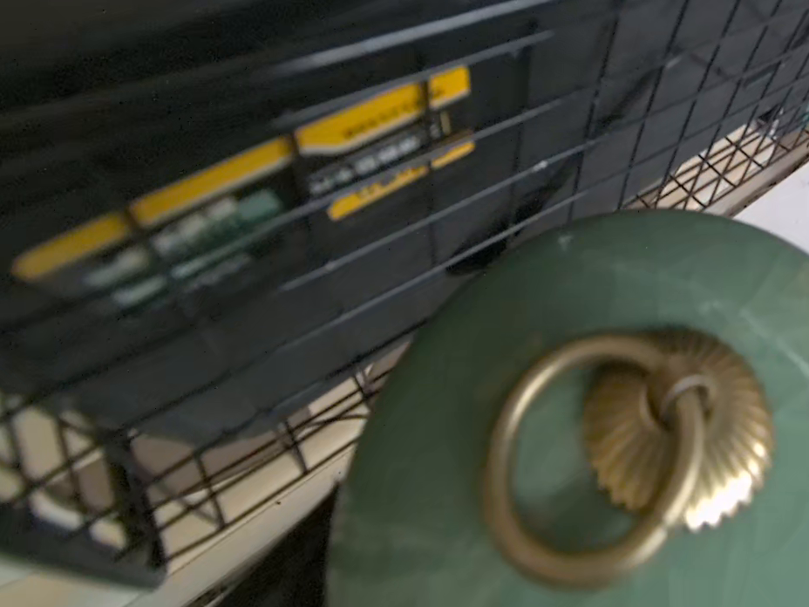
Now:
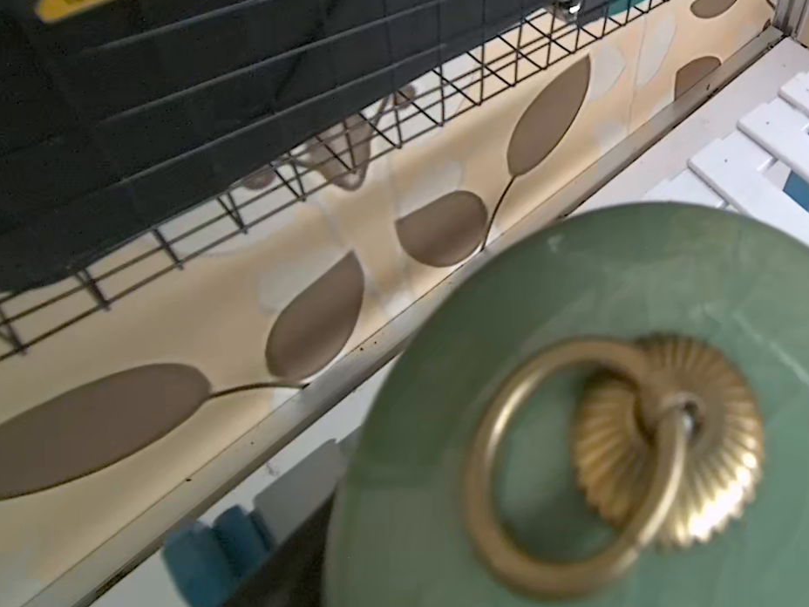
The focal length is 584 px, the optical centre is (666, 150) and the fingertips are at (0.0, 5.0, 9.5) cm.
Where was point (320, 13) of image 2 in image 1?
[578, 167]
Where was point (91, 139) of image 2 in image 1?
[344, 326]
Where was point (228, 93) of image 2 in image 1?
[474, 257]
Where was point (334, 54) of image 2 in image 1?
[576, 206]
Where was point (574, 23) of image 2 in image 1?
[767, 134]
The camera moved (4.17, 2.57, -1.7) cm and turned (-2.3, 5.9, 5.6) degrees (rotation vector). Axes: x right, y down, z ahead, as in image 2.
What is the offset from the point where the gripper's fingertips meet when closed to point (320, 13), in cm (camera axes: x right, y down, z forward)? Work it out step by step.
Same point in image 1: (578, 167)
Lens distortion: small
Corrected for the turn = (578, 167) rotated by (2.3, -5.9, -5.6) degrees = (516, 155)
Disparity in x = 516 - 320 = 196 px
Pixels from centre = 516 - 666 = -150 px
Depth = (focal length * move right - pixels from centre * move ahead) / disparity = (584 * 4.17 - (-150) * (-1.7)) / 196 = (2435.28 - 255) / 196 = 2180.28 / 196 = 11.1 cm
Right of the camera ≈ -6.6 cm
Down from the camera ≈ -2.4 cm
From the fingertips = (right, down, depth) - fingertips = (-6.6, -2.4, 11.1) - (0.0, 5.0, 9.5) = (-6.6, -7.4, 1.6) cm
If I closed now, would that point be between the fingertips? no
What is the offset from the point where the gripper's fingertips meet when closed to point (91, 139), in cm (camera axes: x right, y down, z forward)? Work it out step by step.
Same point in image 1: (344, 326)
Lens distortion: small
Corrected for the turn = (344, 326) rotated by (2.3, -5.9, -5.6) degrees = (285, 346)
Disparity in y = 346 - 139 = 207 px
Pixels from centre = 346 - 150 = 196 px
Depth = (focal length * move down - pixels from centre * move ahead) / disparity = (584 * 2.57 - 196 * (-1.7)) / 207 = (1500.88 - (-333.2)) / 207 = 1834.08 / 207 = 8.9 cm
Right of the camera = (x - centre x) * depth / focal length = (91 - 666) * 8.9 / 584 = -8.8 cm
Down from the camera = (y - centre y) * depth / focal length = (139 - 150) * 8.9 / 584 = -0.2 cm
From the fingertips = (right, down, depth) - fingertips = (-8.8, -0.2, 8.9) - (0.0, 5.0, 9.5) = (-8.8, -5.2, -0.6) cm
If I closed now, would that point be between the fingertips? no
